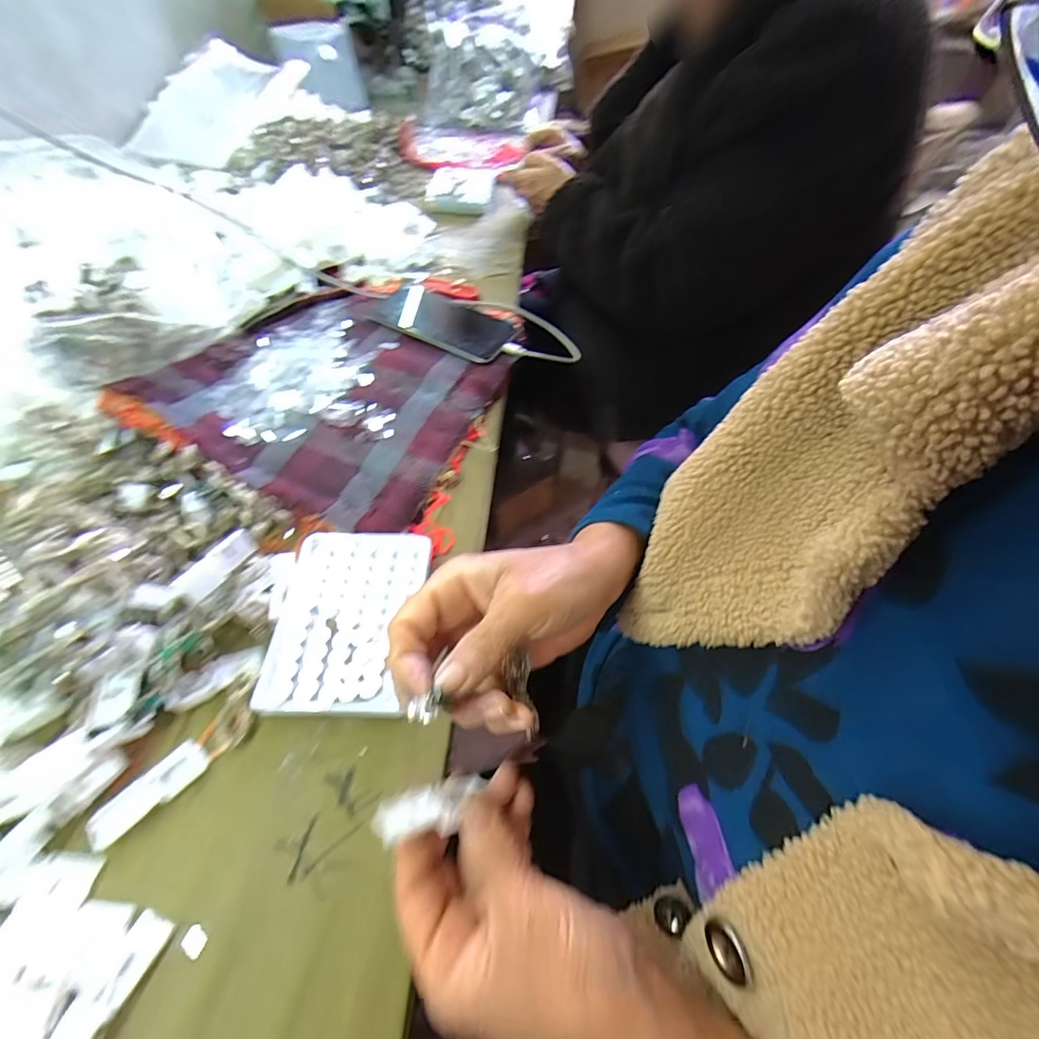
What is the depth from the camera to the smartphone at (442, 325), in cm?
53.6
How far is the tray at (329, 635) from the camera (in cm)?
32.9
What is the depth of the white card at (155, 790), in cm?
26.9
